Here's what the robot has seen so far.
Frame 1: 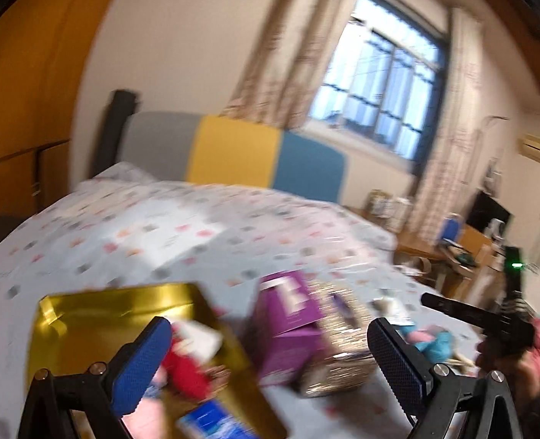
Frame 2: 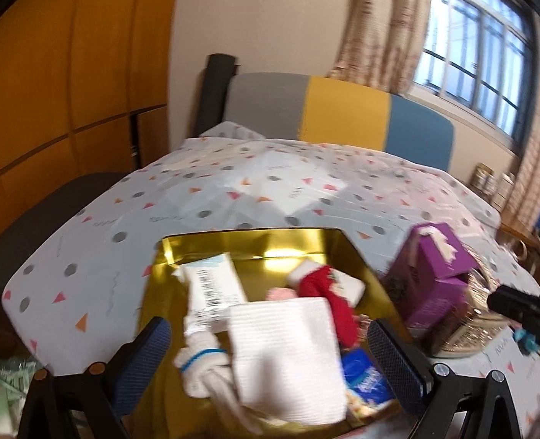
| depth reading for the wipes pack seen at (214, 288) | 259 millimetres |
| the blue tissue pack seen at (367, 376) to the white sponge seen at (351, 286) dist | 128 millimetres |
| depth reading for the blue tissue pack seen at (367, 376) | 176 millimetres |
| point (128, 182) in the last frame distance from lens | 598 millimetres |
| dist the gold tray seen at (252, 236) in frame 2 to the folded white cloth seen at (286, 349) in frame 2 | 193 millimetres |
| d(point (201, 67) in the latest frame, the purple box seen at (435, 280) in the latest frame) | 1507 millimetres |
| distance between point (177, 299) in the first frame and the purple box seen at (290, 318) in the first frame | 213 millimetres |
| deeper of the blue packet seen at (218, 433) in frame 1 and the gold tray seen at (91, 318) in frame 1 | the gold tray |
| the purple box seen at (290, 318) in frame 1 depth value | 237 millimetres |
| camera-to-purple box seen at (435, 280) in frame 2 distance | 193 millimetres |
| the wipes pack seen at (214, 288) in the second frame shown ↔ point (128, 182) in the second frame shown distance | 528 millimetres |
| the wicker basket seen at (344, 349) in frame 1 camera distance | 244 millimetres |
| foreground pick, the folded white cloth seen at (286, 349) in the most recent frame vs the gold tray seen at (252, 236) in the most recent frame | the folded white cloth |
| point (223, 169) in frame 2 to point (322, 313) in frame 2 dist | 492 millimetres |
